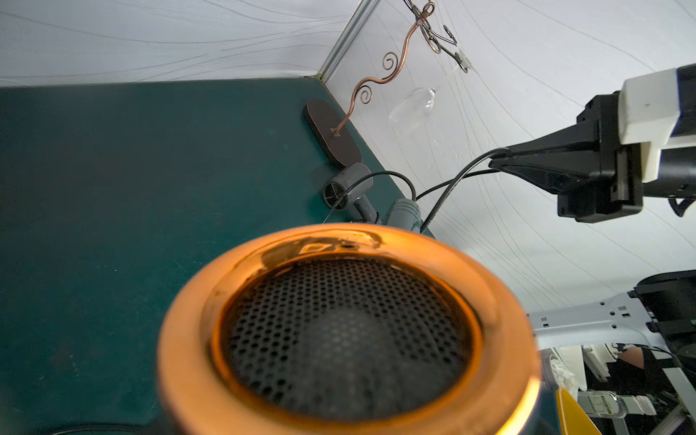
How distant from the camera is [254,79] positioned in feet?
1.924

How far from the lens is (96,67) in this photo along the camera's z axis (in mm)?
356

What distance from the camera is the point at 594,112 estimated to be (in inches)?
8.97

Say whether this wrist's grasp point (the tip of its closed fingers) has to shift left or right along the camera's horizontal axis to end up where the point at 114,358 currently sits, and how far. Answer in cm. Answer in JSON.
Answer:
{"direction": "left", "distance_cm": 24.1}

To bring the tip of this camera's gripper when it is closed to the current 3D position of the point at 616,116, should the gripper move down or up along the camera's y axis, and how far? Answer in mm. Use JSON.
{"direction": "up", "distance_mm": 126}

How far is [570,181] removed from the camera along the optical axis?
0.740 ft

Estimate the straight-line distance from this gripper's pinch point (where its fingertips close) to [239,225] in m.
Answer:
0.352

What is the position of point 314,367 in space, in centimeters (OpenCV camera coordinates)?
(-0.9, 4.4, 7.3)

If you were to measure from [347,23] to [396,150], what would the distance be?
371 millimetres

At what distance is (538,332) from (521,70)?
52.8 cm

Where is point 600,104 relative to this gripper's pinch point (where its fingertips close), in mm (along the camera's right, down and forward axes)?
(235, -140, 128)

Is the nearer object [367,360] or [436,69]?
[367,360]

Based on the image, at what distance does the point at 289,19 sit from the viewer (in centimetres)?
53.9

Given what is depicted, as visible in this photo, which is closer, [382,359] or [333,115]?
[382,359]

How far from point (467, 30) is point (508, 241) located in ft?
1.784

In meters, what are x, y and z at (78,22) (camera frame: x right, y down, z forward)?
(-0.333, -0.219, 0.305)

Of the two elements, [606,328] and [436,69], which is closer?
[606,328]

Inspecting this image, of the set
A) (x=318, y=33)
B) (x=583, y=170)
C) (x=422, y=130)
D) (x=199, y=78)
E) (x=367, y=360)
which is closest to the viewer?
(x=367, y=360)

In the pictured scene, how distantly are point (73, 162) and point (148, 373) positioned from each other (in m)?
0.260

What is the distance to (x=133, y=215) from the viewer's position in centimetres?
32.1

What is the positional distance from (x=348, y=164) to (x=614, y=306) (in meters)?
0.555

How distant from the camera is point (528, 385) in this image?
6.4cm

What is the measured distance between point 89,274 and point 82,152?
6.13 inches

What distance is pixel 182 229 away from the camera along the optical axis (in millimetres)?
349

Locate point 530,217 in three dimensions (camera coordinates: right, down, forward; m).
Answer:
(0.511, 0.020, 0.667)

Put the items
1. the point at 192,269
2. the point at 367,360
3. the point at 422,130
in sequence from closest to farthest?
the point at 367,360 < the point at 192,269 < the point at 422,130

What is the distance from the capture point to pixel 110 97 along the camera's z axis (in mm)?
368
